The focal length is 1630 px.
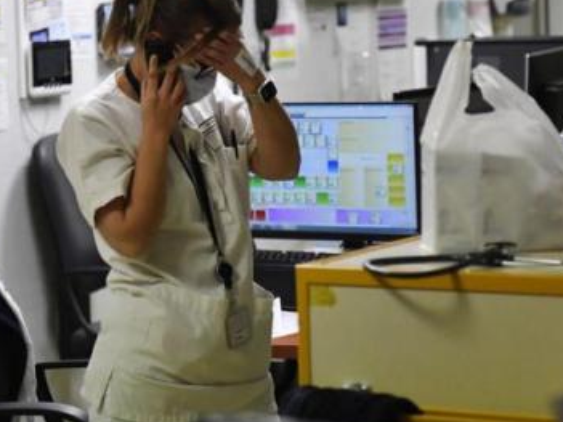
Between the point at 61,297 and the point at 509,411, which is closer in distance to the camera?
the point at 509,411

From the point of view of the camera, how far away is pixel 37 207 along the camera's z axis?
5.21 m

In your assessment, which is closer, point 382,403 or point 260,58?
point 382,403

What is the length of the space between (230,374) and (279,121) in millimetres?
497

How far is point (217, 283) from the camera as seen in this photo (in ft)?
9.53

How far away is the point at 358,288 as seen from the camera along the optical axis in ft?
7.73

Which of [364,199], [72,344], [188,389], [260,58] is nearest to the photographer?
[188,389]

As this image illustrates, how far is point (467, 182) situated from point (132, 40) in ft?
2.87

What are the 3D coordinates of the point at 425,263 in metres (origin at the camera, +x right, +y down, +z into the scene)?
(0.20, 0.07, 2.33)

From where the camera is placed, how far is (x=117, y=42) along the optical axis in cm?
297

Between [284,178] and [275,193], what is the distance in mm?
1125

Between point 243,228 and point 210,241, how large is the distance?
0.07m

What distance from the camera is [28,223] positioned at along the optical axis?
518cm

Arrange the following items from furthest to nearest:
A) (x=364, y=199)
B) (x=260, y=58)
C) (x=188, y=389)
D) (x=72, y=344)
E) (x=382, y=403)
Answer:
(x=260, y=58), (x=72, y=344), (x=364, y=199), (x=188, y=389), (x=382, y=403)

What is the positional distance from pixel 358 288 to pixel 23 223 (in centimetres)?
295

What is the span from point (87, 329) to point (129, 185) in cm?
223

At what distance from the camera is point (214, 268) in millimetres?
2909

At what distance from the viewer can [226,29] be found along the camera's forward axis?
9.77 feet

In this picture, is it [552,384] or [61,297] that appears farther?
[61,297]

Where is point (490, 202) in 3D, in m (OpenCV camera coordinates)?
(0.30, -0.01, 2.34)

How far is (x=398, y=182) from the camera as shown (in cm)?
415

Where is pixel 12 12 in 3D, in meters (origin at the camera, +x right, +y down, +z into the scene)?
(-0.85, -0.63, 5.09)

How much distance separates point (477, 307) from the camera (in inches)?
90.0
